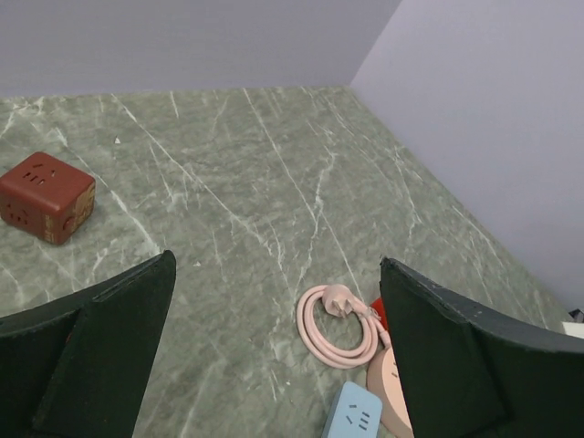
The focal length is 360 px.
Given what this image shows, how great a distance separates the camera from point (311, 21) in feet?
2.107

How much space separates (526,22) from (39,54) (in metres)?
0.764

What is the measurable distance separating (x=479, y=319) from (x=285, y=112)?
63.5cm

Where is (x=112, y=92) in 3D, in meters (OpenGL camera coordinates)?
(-0.253, 0.183, -0.502)

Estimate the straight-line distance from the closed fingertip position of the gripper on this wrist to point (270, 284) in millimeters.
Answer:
278

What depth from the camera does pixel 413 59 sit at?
2.564 feet

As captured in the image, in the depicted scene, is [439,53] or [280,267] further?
[439,53]

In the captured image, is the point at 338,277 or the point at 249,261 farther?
the point at 338,277

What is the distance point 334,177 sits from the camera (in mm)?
615

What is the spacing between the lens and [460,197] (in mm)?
791

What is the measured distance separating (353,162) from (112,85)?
41.6 cm

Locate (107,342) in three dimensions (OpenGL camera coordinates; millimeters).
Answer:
(-50, -33, -96)

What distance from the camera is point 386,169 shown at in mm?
714

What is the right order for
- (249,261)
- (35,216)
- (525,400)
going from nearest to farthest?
(525,400), (35,216), (249,261)

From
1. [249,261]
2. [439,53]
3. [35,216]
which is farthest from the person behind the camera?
[439,53]

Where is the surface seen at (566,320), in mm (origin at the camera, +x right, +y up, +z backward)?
(521, -188, -668)

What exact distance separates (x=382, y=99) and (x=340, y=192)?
382 mm

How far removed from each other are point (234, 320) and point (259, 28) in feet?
1.537

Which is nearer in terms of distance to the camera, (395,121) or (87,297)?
(87,297)

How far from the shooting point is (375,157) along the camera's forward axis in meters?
0.723

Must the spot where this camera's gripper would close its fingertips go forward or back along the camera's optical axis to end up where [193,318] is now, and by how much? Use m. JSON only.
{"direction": "forward", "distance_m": 0.206}

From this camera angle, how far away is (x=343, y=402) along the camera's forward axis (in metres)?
0.340

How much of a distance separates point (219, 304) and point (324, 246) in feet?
0.591

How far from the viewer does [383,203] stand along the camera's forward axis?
63.4cm

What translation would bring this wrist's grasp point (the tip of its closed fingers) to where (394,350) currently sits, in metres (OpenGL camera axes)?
(0.043, -0.029, 0.022)

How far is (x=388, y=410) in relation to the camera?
365 mm

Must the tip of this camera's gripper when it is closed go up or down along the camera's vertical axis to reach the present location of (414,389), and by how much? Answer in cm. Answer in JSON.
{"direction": "down", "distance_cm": 3.3}
